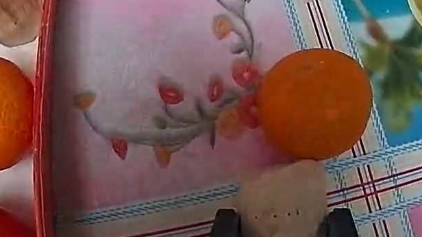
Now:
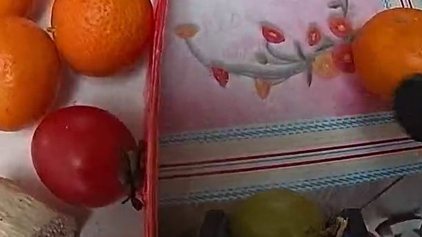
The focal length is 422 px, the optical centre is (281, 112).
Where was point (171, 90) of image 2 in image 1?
[72, 167]
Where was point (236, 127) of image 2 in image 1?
[139, 201]
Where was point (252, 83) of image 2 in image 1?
[152, 152]
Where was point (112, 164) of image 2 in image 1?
out of view
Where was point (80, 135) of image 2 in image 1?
out of view
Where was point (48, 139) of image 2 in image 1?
out of view
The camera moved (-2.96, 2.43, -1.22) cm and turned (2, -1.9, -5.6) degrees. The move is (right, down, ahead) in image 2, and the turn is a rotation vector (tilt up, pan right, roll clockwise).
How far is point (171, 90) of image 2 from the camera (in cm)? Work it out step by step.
In image 1: (72, 167)
Lens distortion: too large to triangulate
Depth ≈ 14.3 cm
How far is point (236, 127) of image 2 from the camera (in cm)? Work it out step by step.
In image 1: (139, 201)
Lens distortion: too large to triangulate
Depth ≈ 14.3 cm
